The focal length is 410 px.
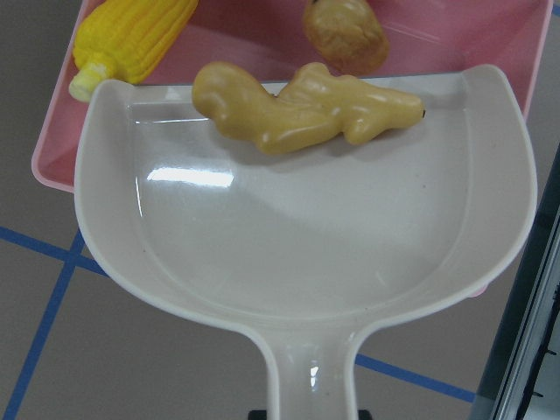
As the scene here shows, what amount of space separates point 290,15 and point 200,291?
11.30 inches

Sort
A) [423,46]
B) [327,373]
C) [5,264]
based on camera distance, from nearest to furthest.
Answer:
[327,373] < [5,264] < [423,46]

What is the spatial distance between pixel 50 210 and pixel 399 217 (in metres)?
0.30

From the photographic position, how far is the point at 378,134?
0.23m

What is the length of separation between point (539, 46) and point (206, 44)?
0.876ft

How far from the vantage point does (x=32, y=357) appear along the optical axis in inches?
14.03

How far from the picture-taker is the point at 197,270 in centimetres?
20.3

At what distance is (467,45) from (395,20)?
0.07 metres

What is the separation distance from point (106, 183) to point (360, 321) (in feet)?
0.46

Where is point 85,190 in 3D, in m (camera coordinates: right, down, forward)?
(-0.090, -0.010, 0.187)

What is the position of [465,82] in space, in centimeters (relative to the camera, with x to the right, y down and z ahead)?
(10.5, -7.4, 23.2)

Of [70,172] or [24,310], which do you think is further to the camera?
[24,310]

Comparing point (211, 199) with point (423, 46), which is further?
point (423, 46)

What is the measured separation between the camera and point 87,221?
177 millimetres

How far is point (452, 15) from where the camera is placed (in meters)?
0.36

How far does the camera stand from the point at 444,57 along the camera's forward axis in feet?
1.29

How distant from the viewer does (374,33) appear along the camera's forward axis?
294mm

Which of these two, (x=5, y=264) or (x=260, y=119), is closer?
(x=260, y=119)

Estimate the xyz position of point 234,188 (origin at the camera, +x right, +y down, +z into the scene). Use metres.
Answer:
(-0.025, -0.013, 0.223)

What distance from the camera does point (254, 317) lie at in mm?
183

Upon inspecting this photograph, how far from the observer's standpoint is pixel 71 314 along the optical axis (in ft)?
1.18

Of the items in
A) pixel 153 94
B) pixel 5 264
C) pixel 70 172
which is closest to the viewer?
pixel 153 94
